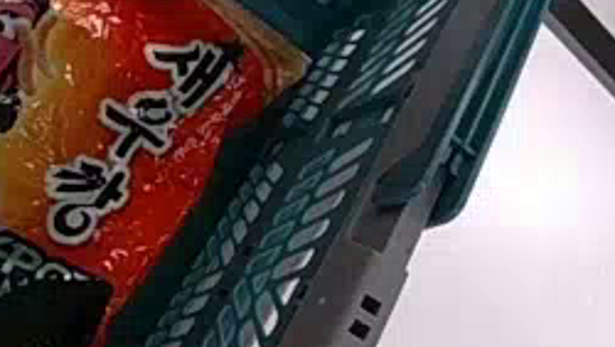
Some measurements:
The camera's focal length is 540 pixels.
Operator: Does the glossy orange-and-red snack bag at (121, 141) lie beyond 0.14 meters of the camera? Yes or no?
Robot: Yes
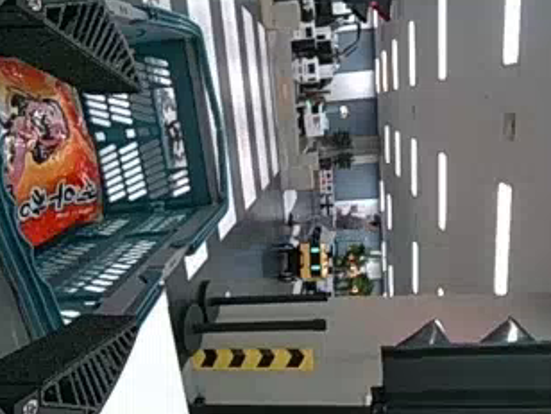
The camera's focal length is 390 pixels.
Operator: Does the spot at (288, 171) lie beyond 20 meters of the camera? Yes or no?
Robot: No
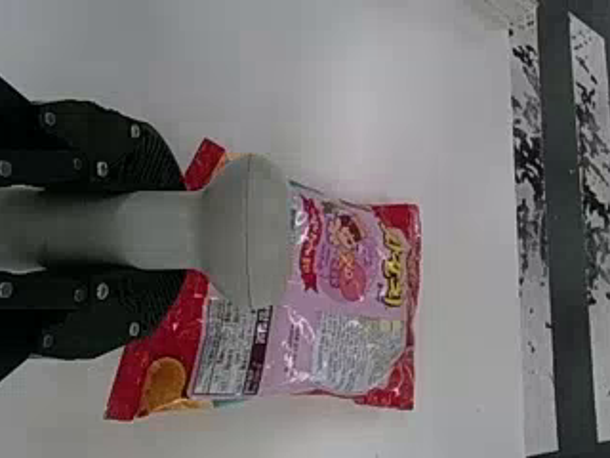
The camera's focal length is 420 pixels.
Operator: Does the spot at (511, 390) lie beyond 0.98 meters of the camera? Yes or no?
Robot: No
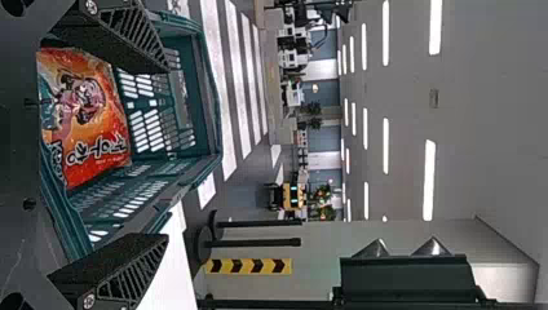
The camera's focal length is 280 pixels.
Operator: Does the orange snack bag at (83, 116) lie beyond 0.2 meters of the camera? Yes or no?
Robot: Yes
